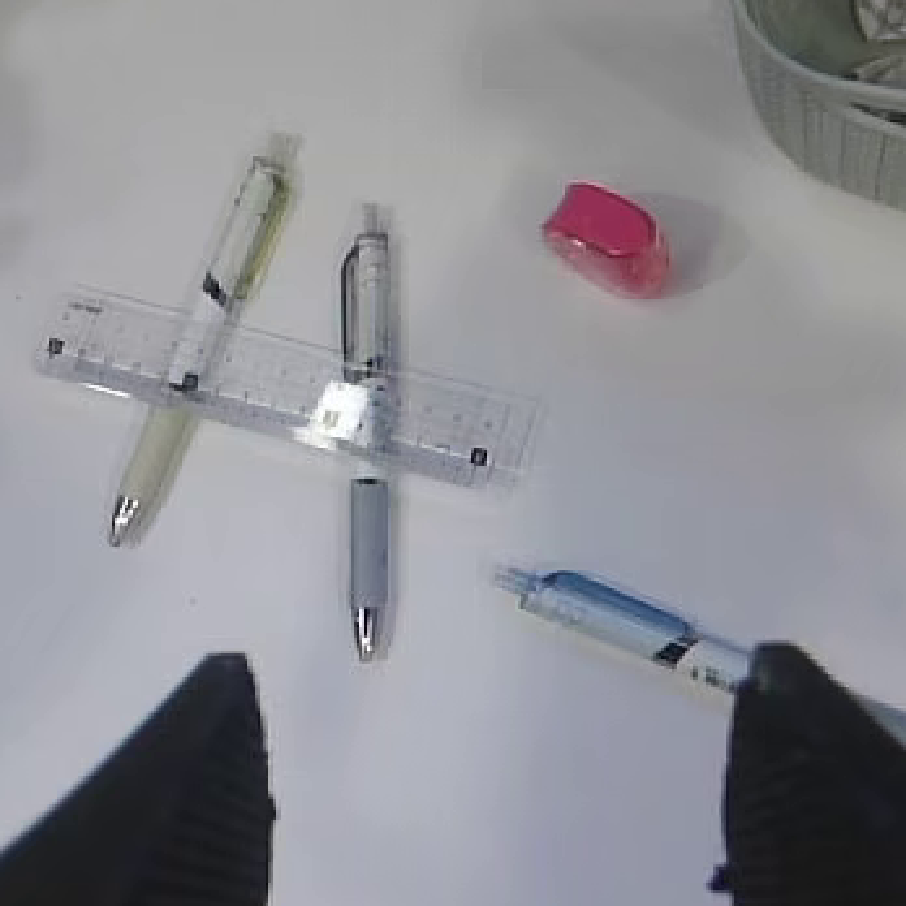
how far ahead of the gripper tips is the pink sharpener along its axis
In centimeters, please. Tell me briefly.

Estimated 27 cm.

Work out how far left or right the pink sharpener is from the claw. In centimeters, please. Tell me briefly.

4 cm right, more or less.

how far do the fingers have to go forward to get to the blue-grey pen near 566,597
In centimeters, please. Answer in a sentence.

That'd be 22 cm.

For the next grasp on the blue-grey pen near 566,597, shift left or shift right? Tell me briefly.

Right for the blue-grey pen near 566,597.

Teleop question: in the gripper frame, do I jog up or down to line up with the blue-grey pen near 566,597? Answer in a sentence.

The gripper should go down.

